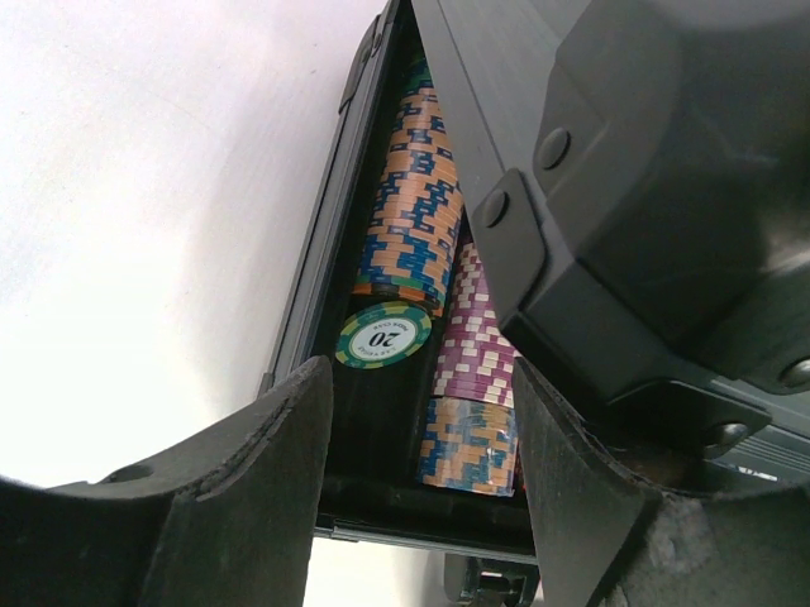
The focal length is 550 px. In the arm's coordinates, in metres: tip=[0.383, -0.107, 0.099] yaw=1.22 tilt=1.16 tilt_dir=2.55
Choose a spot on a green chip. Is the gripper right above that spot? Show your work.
Green chip: at (386, 331)
Where the gripper would land: (422, 369)
Offset right in the image ≈ 0.017 m (measured in the arm's xy plane; from this camera angle, the point appears left of the landing spot)
Offset up in the image ≈ 0.021 m
Image right, in the arm's axes = (cos(yaw), sin(yaw)) = (cos(1.22), sin(1.22)) = (0.344, 0.939)
Image up, in the arm's axes = (-sin(yaw), cos(yaw)) = (-0.939, 0.344)
Move = offset right × image right + offset up × image up = 0.017 × (0.344, 0.939) + 0.021 × (-0.939, 0.344) = (-0.014, 0.023) m
Target = tip + move = (0.383, -0.107) + (-0.014, 0.023) = (0.369, -0.084) m
Distance to move = √((-0.014)² + 0.023²) = 0.027 m
Lined up (within 0.02 m)? 0.027 ≥ 0.02, so no
